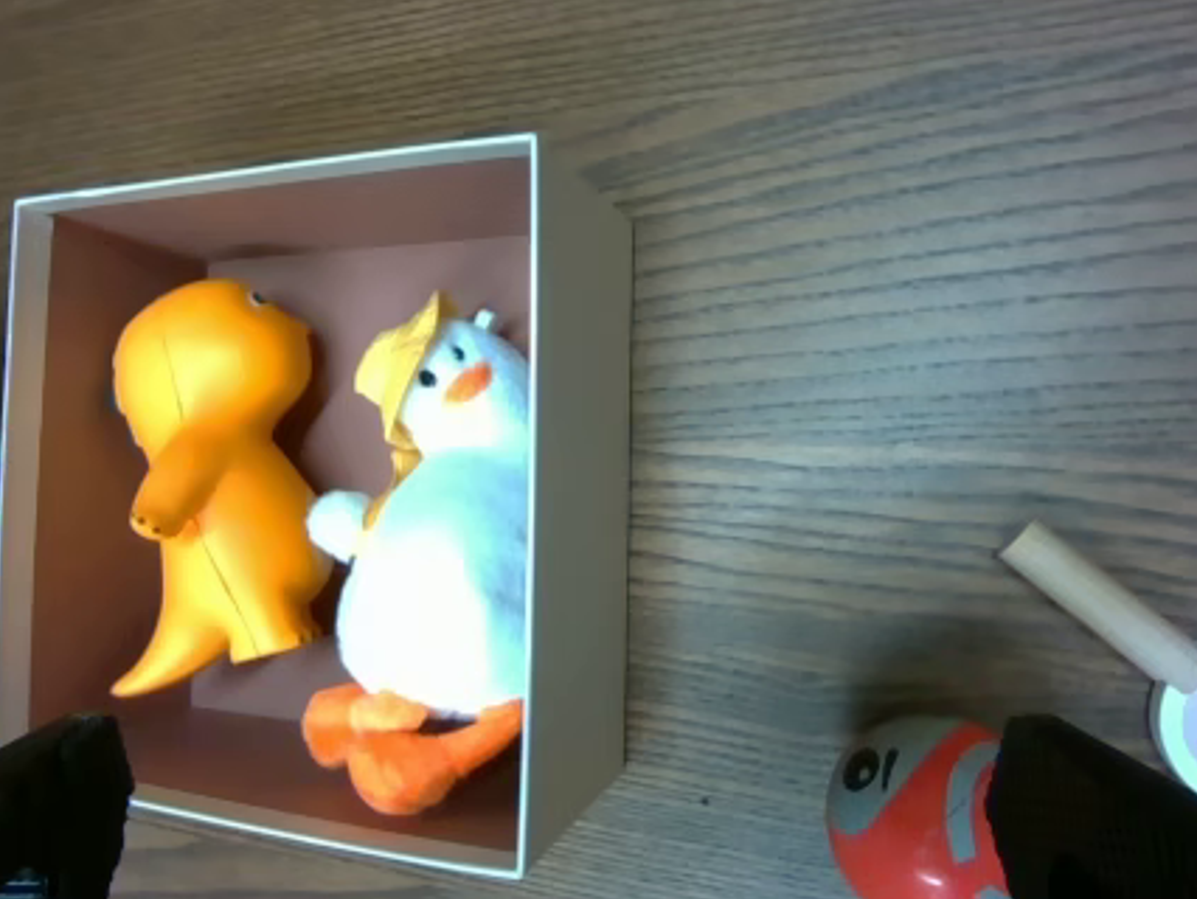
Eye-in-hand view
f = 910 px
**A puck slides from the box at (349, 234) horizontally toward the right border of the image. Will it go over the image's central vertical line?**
yes

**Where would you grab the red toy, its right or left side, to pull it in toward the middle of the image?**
left

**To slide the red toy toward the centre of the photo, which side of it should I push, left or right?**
right

